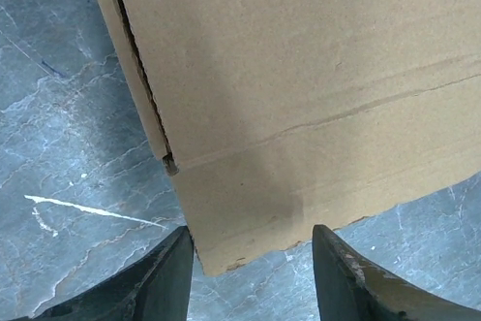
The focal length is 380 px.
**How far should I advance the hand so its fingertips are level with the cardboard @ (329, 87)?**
About 0.022 metres.

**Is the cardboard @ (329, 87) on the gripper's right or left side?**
Right.

